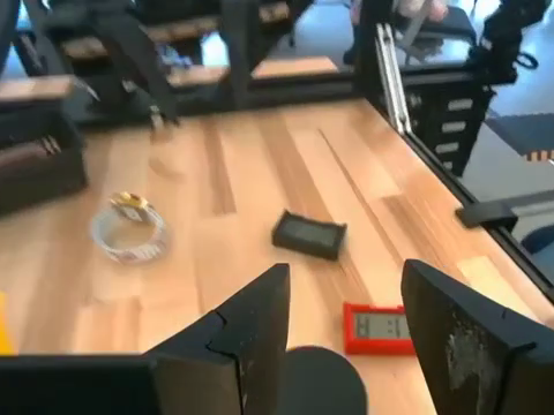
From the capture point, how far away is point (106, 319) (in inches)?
11.63

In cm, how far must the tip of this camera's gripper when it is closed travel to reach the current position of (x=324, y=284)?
20.8

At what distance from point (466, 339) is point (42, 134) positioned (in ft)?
1.653

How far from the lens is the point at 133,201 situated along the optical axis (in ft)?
1.142

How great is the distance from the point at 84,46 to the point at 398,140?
35.7 cm

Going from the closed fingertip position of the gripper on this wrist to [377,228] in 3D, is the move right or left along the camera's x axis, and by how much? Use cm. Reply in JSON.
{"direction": "right", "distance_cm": 7.7}

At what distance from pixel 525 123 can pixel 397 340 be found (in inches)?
95.66

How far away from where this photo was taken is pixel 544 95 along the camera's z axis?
239.9 cm

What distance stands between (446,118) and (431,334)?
0.617 m

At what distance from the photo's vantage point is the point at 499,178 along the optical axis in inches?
69.53

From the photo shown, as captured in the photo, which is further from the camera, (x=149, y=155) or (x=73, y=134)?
(x=149, y=155)

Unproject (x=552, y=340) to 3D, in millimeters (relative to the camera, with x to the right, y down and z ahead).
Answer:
(45, 22, 57)

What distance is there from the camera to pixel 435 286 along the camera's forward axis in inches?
3.21

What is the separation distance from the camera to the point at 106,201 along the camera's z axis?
403mm

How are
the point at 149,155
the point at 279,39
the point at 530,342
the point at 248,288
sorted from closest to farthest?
the point at 530,342, the point at 248,288, the point at 279,39, the point at 149,155

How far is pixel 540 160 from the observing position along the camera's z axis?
1.869 metres

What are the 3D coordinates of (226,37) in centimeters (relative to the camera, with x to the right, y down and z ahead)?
(-3.7, -12.7, 28.4)

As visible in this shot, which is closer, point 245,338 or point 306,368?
point 245,338

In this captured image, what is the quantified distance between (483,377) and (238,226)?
1.032 feet

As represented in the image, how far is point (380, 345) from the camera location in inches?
9.99

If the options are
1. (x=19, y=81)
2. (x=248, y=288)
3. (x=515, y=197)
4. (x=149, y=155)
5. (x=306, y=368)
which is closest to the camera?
(x=248, y=288)

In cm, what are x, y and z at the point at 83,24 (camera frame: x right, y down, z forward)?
(-13.3, -12.7, 27.3)

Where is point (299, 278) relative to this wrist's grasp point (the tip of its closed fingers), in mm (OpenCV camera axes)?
(-2, 40, 208)

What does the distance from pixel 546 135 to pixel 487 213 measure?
85.90 inches

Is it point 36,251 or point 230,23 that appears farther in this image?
point 36,251

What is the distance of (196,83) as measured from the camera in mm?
570

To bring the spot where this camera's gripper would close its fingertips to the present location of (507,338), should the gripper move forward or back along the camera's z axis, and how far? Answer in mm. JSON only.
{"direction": "back", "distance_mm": 50}
